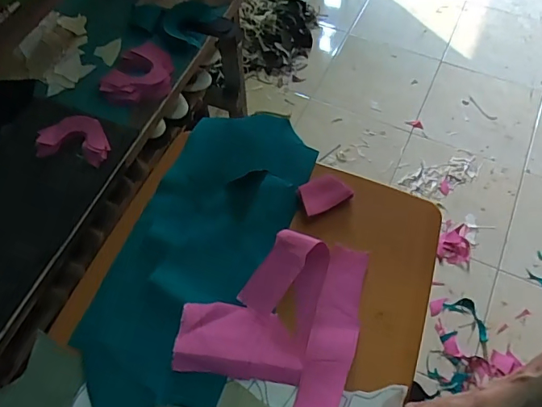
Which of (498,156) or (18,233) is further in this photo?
(498,156)

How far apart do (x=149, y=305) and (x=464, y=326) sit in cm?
102.2

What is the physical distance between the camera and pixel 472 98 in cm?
170.6

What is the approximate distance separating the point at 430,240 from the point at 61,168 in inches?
26.44

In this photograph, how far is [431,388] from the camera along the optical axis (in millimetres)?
1238

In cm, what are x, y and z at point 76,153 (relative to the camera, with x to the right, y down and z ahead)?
(-37.4, -9.7, 88.5)

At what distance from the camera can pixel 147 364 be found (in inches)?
24.20

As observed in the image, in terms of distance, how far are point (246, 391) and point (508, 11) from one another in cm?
192.4

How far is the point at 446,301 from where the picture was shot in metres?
1.367

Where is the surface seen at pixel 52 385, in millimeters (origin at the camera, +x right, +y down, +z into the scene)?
(-288, 239, 606)

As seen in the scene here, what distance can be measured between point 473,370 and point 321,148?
851mm

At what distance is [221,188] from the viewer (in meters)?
0.739

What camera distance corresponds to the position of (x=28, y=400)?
59.7 cm

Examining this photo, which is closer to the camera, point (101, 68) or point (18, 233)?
point (18, 233)

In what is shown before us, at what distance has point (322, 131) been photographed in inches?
66.51

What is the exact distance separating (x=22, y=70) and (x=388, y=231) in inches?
34.70

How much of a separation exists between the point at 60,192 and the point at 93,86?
0.266 metres

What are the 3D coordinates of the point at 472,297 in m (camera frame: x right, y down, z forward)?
(0.600, 0.280, 1.373)

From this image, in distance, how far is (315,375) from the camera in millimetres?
588

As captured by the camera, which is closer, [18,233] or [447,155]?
[18,233]

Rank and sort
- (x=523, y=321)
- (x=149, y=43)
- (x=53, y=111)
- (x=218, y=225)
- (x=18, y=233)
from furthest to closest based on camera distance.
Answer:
(x=523, y=321) → (x=149, y=43) → (x=53, y=111) → (x=18, y=233) → (x=218, y=225)

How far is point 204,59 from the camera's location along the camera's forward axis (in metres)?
1.307

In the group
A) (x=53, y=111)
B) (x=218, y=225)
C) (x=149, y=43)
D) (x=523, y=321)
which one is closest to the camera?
(x=218, y=225)
